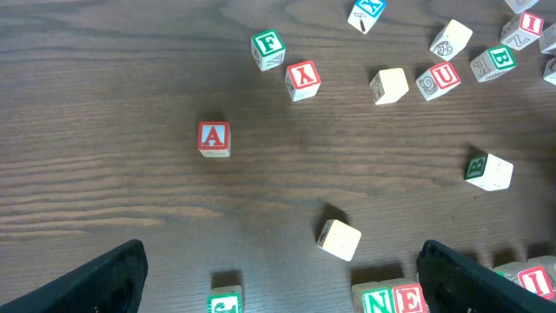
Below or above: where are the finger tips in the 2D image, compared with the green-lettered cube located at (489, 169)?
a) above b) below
b)
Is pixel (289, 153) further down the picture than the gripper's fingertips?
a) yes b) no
b)
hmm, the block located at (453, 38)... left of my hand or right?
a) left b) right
b)
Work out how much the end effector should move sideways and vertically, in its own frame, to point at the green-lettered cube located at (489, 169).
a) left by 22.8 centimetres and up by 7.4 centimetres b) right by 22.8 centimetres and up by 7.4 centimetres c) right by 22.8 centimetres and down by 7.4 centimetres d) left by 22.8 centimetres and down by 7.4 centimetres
c)
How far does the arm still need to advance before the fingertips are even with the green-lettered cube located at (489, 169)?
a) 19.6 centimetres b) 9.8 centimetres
a)
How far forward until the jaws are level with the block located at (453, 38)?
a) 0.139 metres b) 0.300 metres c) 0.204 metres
b)
